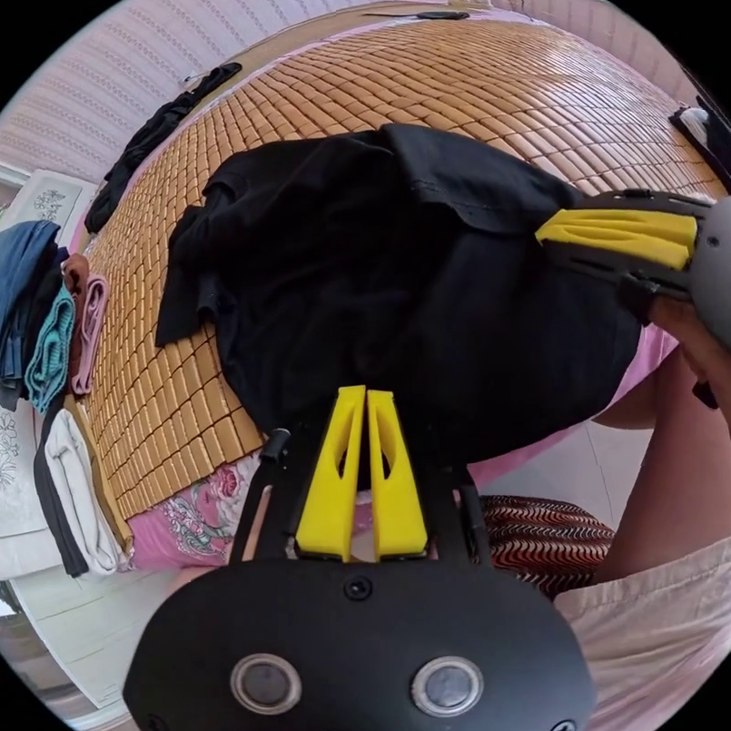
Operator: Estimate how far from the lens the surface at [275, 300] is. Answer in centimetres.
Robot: 22.5
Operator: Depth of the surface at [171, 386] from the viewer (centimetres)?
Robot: 27.2
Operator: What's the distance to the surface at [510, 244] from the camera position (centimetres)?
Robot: 17.8
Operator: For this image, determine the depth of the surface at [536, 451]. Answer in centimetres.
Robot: 19.3
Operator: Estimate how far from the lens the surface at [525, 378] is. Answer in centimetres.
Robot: 16.9
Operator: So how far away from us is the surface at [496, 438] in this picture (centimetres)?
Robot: 17.6
